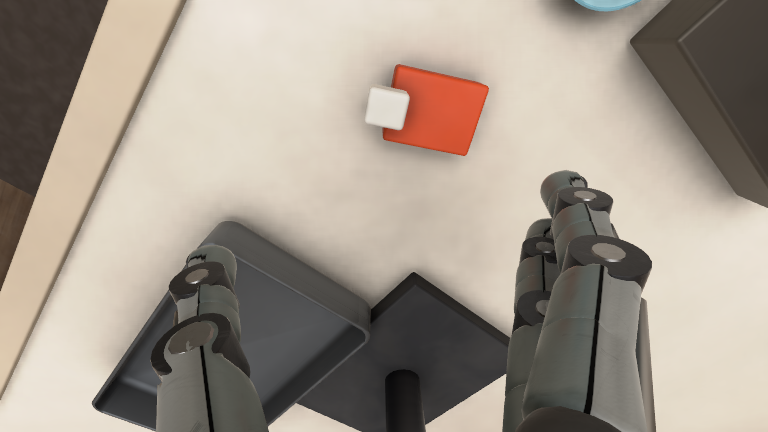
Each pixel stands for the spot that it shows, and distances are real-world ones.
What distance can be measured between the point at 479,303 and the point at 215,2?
0.784 ft

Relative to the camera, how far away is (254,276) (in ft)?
0.720

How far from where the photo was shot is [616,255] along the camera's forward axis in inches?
2.55

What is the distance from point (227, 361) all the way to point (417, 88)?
0.427 ft

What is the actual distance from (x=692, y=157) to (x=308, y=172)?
224 millimetres

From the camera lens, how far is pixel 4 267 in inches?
54.67

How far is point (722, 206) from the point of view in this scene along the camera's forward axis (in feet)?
0.664

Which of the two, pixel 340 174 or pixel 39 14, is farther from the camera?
pixel 39 14

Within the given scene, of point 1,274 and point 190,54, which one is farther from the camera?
point 1,274

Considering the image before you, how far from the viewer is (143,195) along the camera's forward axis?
0.193 metres

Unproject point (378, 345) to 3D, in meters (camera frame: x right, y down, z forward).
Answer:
(-0.004, 0.096, 0.237)

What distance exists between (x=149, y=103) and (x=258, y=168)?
0.202 ft

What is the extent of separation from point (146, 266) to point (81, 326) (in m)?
0.089

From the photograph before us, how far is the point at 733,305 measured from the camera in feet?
0.800

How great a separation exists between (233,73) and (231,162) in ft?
0.158

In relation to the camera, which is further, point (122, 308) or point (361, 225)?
point (122, 308)

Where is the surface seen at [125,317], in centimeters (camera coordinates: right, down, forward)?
(-19.4, 7.6, 24.0)

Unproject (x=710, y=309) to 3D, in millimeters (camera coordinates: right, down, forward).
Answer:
(250, 72, 245)

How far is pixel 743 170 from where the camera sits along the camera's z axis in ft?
0.555

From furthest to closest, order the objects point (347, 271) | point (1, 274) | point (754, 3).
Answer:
1. point (1, 274)
2. point (347, 271)
3. point (754, 3)

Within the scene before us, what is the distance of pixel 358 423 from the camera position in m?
0.285

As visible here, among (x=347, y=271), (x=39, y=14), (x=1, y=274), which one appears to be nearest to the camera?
(x=347, y=271)

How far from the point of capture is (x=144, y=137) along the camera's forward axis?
17.6cm
